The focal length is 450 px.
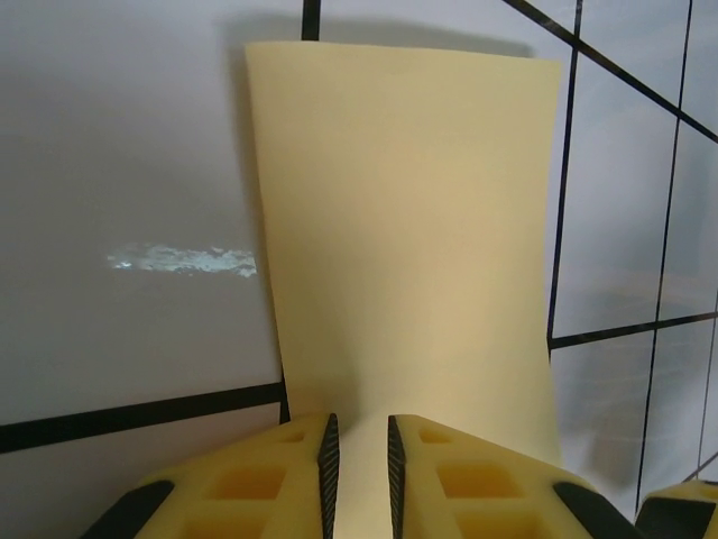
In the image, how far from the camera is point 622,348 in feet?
0.618

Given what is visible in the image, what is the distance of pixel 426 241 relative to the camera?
0.353ft

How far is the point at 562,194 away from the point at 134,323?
133 millimetres

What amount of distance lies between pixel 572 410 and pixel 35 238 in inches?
6.81

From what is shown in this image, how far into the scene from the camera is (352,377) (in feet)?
0.319

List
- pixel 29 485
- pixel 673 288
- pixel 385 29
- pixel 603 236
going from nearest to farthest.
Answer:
1. pixel 29 485
2. pixel 385 29
3. pixel 603 236
4. pixel 673 288

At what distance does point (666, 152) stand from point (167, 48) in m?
0.215

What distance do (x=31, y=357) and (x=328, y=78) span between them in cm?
6.9

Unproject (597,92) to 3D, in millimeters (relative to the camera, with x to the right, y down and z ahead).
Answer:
(85, -63, 155)

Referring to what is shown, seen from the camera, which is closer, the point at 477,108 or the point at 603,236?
the point at 477,108

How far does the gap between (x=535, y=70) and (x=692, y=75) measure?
14.2 cm

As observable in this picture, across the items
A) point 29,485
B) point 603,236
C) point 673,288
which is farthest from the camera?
point 673,288

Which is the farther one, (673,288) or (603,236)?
(673,288)

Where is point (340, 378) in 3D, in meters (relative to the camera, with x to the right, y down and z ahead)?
(-0.004, 0.023, 0.095)

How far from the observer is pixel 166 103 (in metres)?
0.070

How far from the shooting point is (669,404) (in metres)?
0.233

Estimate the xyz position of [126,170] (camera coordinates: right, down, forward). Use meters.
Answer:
(-0.035, -0.016, 0.068)

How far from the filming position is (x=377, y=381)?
0.333ft

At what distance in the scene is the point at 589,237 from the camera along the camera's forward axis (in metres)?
0.161

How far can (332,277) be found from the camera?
9.2 centimetres

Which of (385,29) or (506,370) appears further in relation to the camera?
(506,370)

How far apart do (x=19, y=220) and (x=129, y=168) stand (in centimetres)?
1.6

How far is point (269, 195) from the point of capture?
0.082m
